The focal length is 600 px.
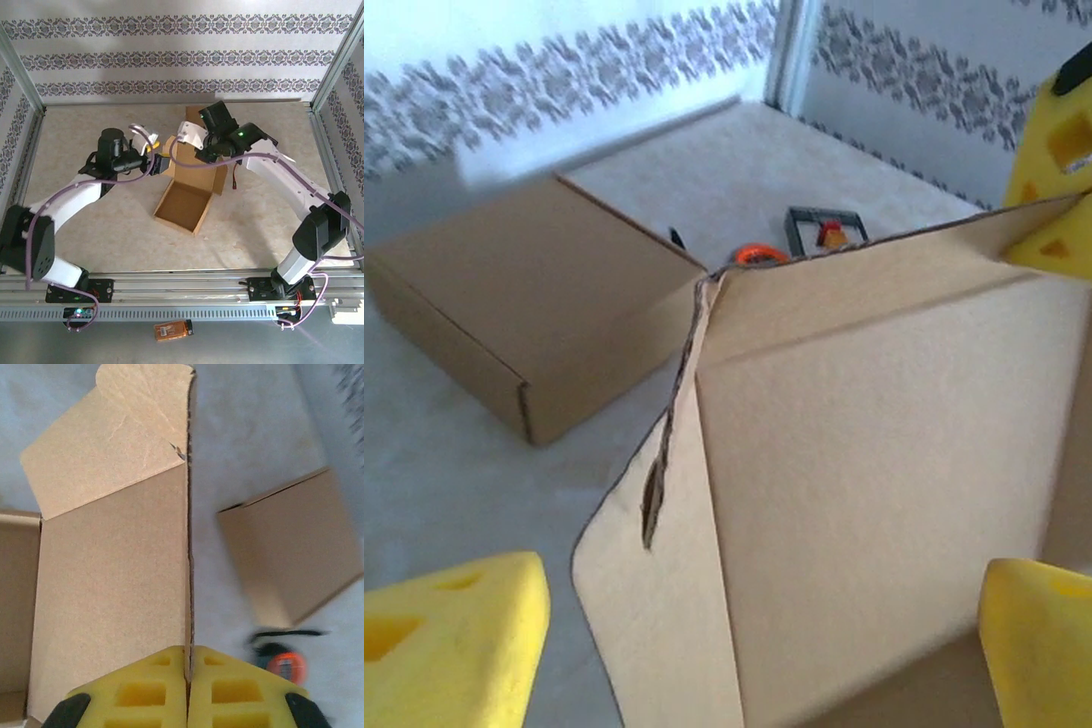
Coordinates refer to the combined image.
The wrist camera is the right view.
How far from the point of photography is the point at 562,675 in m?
0.27

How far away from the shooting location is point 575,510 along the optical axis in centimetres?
32.2

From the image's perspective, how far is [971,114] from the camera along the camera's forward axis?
65.2 centimetres

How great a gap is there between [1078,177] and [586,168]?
0.51 meters

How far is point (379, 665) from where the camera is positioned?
6.2cm

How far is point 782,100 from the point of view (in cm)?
76.7

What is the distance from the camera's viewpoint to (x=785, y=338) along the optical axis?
0.15m

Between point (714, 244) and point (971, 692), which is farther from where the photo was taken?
point (714, 244)

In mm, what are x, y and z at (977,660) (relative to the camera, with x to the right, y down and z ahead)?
(118, 141, 274)

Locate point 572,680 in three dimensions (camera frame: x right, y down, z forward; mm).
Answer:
(-69, 140, 265)

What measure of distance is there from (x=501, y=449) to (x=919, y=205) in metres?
0.47

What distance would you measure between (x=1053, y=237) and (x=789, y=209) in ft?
1.36

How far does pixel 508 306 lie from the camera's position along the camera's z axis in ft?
1.14

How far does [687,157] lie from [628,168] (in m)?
0.07

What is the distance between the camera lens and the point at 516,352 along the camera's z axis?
325 millimetres

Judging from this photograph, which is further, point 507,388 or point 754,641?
point 507,388

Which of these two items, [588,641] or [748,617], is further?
[588,641]

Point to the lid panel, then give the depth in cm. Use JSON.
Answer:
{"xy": [890, 455], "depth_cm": 18.4}
